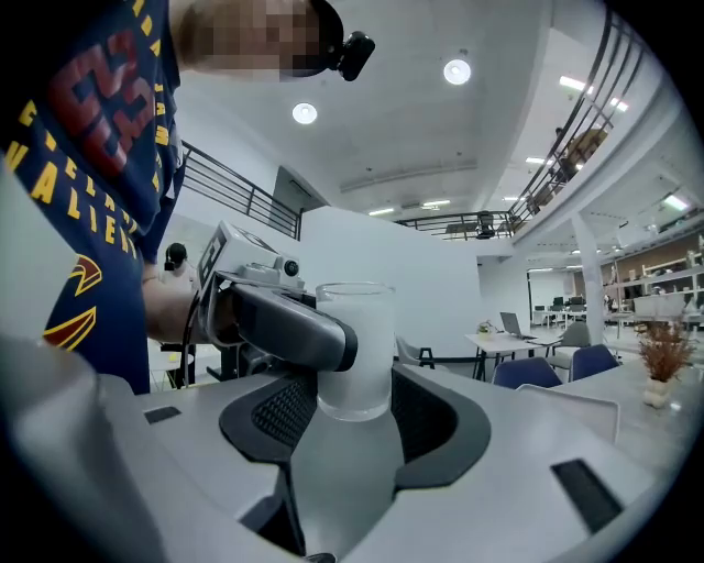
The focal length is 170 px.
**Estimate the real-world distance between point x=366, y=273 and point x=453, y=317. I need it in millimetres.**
Estimated: 1869mm.

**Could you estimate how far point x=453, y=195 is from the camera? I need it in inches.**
Around 248.6in.

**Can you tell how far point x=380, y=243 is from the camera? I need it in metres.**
3.364m or so.

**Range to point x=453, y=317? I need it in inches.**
That's 108.6in.

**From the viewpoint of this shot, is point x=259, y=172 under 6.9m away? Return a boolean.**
True

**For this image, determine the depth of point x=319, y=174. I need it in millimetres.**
It's about 5143mm away.

